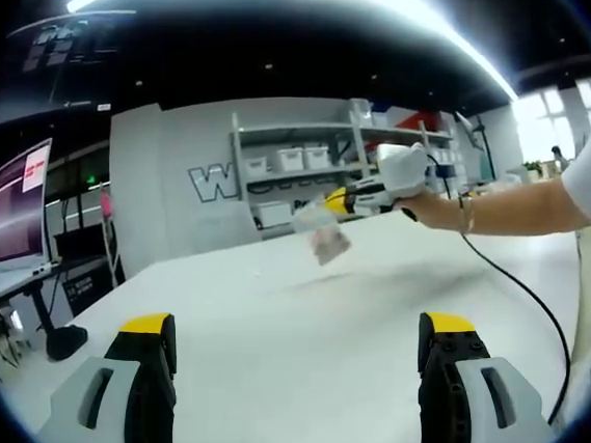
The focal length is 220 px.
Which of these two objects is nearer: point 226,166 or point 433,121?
point 226,166

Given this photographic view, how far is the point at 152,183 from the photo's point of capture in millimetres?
2420

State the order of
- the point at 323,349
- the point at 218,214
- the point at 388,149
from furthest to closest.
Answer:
the point at 218,214 → the point at 388,149 → the point at 323,349

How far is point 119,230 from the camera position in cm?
219.5

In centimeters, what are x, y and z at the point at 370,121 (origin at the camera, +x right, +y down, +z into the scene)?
(116.2, -155.5, 303.4)

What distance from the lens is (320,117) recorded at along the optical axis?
3479mm

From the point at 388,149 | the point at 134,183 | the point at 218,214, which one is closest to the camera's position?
the point at 388,149

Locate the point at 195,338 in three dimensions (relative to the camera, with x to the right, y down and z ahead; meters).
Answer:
(-0.135, 0.158, 0.244)

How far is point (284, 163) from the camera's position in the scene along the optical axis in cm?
244.8

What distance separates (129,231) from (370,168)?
3403 millimetres

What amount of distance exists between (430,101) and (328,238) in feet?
17.110

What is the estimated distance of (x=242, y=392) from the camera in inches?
5.67

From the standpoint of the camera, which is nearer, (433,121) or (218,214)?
(218,214)

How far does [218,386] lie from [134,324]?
4.86 inches

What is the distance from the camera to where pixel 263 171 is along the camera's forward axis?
2.562 meters

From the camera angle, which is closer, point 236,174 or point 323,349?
point 323,349

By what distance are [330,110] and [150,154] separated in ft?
10.026

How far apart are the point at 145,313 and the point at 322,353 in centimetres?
34.9

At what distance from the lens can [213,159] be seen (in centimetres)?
287.8

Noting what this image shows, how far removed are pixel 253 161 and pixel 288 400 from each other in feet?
8.531

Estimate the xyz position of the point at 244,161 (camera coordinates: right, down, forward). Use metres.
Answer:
(-0.608, -0.720, 2.511)

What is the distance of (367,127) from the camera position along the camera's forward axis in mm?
2953

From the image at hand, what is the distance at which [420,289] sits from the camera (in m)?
0.277
